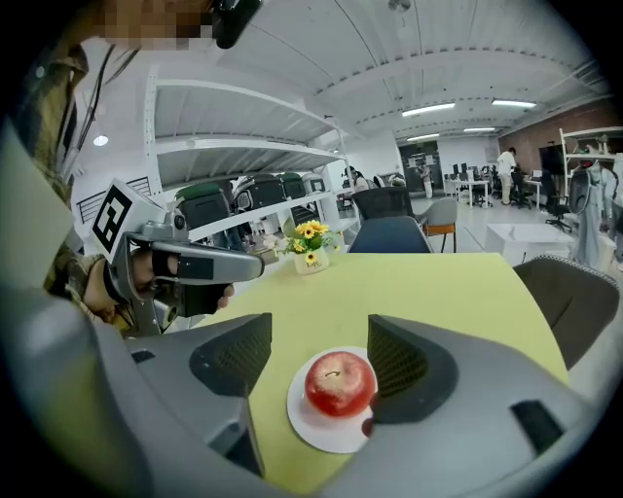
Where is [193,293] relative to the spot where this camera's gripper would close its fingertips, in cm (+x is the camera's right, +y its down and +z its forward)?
(-14.0, 0.5, 3.8)

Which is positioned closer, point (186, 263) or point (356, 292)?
point (186, 263)

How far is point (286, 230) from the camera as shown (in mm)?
474

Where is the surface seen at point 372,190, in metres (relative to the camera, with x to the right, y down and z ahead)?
(0.438, -0.420, 1.027)

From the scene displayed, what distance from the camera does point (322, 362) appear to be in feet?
0.473

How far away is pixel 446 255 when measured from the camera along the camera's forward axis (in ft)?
1.232

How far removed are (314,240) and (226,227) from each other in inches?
19.29

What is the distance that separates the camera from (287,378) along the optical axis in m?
0.189

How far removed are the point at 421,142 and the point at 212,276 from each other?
22.617ft

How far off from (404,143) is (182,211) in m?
6.676

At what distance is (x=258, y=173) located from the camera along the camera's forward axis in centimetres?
142.0

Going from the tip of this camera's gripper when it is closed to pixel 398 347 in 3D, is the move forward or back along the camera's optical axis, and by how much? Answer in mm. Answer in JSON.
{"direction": "back", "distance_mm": 47}

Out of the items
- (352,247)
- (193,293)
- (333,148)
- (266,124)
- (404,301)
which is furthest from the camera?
(333,148)

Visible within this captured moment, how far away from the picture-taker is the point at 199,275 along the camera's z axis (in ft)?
0.368

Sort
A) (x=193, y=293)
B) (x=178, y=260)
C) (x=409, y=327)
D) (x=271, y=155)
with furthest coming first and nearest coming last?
(x=271, y=155) > (x=193, y=293) > (x=178, y=260) > (x=409, y=327)

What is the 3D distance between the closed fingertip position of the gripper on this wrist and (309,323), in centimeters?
22.7

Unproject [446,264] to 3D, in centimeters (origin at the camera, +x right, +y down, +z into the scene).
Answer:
(38.5, 5.3, 34.2)

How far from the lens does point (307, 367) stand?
0.638 feet

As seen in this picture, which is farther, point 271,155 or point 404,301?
point 271,155

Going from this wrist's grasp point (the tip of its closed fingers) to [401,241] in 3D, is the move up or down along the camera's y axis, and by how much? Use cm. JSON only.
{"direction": "up", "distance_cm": 7.4}

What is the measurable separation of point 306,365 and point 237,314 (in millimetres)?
279

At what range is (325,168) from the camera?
2113mm

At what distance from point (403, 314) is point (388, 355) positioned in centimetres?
24.2

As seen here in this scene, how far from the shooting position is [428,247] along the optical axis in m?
0.596

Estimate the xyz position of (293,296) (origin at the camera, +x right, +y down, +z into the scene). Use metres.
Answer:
(-0.060, 0.147, 0.412)

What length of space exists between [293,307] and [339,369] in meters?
0.247

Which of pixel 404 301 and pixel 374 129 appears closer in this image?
pixel 404 301
